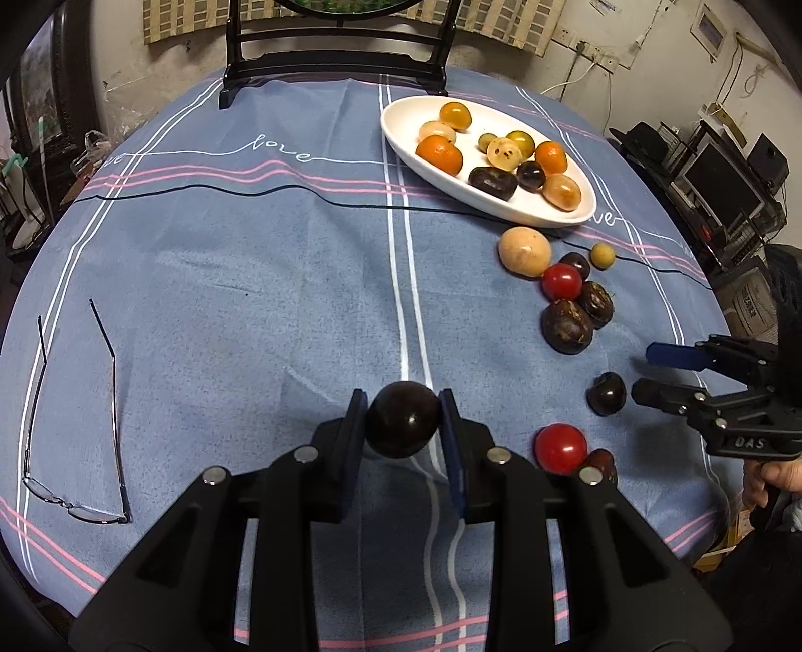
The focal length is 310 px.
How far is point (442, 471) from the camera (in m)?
0.147
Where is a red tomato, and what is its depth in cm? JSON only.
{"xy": [561, 447], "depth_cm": 14.5}
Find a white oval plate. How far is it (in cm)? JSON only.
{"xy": [402, 118], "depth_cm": 30.2}
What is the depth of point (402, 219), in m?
0.242
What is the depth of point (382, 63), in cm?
38.1
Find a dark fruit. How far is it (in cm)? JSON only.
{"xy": [402, 420], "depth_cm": 10.4}
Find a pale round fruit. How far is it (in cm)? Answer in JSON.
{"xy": [525, 250], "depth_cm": 21.7}
